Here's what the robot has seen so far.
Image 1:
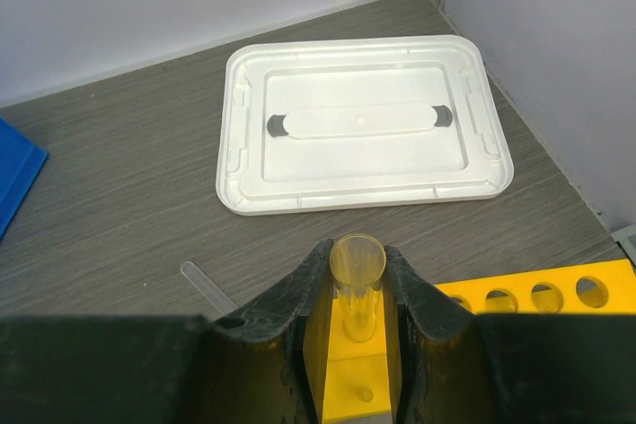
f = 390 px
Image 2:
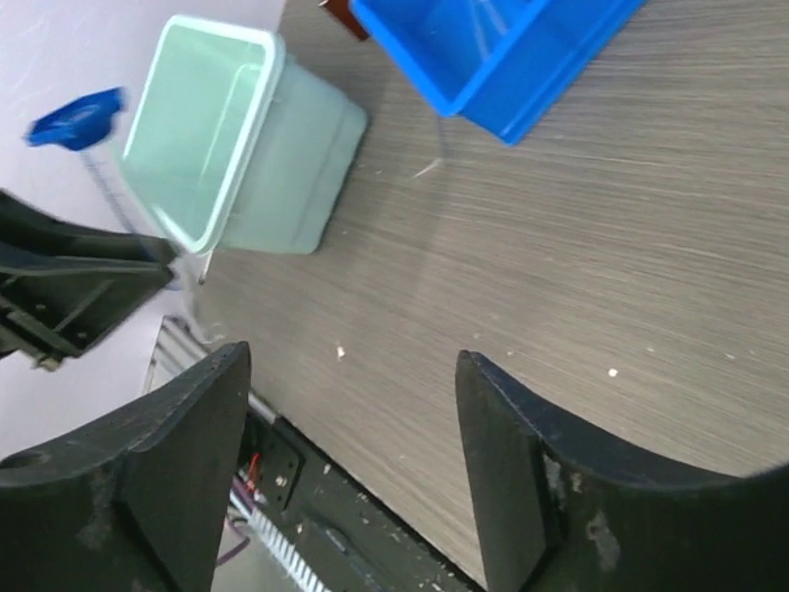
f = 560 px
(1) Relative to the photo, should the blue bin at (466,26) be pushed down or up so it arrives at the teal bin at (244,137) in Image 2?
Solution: down
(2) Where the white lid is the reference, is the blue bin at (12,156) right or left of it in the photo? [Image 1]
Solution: left
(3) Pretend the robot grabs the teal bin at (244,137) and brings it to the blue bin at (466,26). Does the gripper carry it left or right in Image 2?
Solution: right
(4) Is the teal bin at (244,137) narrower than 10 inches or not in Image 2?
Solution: yes
